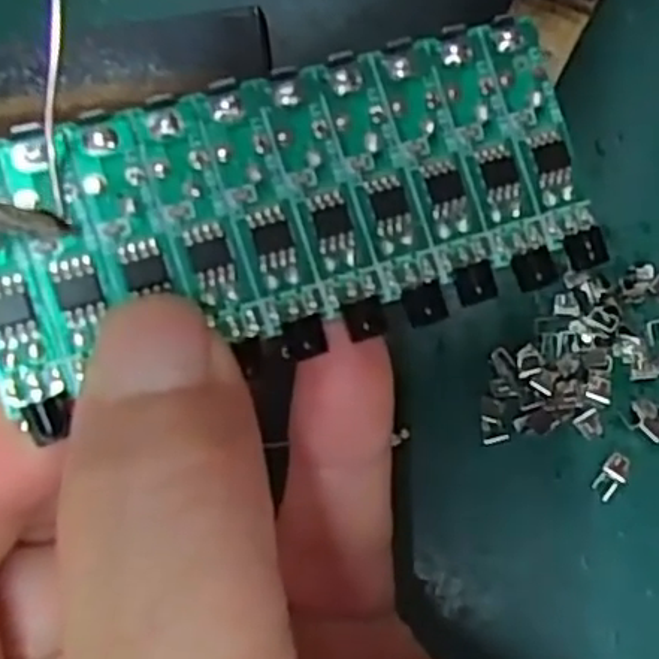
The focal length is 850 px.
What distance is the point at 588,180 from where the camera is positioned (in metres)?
0.191

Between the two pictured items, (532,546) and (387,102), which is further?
(532,546)

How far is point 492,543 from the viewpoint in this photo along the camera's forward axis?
17.4 cm

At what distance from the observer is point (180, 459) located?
8.2 centimetres

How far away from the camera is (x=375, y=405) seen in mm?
112

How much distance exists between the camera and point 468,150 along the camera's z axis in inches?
4.49

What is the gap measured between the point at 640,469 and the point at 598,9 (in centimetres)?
10.7

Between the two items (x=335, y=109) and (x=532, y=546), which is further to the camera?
(x=532, y=546)

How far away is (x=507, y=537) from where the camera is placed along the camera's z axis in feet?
0.569

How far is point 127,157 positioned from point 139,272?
0.048 feet

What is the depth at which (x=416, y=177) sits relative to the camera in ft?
0.369

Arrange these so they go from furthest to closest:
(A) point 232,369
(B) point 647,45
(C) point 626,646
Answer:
(B) point 647,45, (C) point 626,646, (A) point 232,369

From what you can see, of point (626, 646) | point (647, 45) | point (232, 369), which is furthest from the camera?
point (647, 45)

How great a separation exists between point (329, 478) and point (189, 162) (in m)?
0.045

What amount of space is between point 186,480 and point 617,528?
120 millimetres

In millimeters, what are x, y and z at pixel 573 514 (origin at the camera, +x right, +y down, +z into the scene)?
(51, 39, 173)

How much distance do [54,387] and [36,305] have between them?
0.010 meters

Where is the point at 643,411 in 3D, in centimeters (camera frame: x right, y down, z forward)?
(6.6, 1.7, 17.4)

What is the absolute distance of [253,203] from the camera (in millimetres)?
109

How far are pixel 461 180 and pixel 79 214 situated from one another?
0.160ft

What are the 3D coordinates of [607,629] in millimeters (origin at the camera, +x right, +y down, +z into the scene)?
(56, 61, 167)

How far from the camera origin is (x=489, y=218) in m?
0.114
